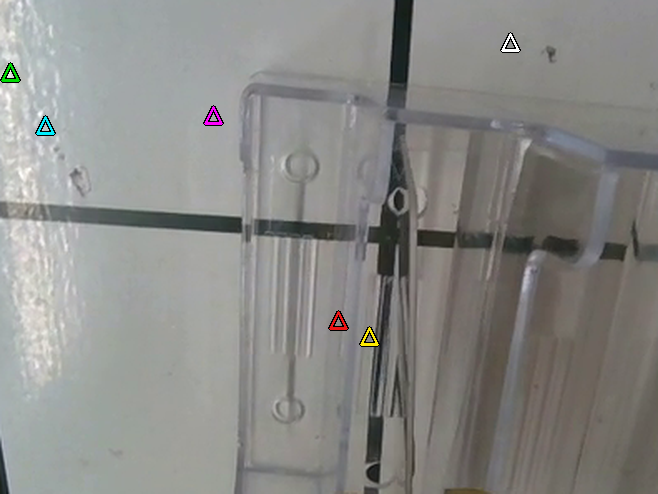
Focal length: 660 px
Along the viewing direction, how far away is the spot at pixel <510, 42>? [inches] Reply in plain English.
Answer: That's 5.3 inches.
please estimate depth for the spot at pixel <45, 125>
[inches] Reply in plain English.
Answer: Looks like 5.9 inches.
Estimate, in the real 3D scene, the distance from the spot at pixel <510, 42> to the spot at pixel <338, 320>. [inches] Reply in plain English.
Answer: It's about 2.9 inches.
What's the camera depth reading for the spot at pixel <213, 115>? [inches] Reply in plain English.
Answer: I'd estimate 5.8 inches.
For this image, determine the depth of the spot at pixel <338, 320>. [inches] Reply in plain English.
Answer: Maybe 6.2 inches.
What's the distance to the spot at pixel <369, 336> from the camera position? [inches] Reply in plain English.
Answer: 6.2 inches.
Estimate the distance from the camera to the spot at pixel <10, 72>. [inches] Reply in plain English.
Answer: About 5.8 inches.
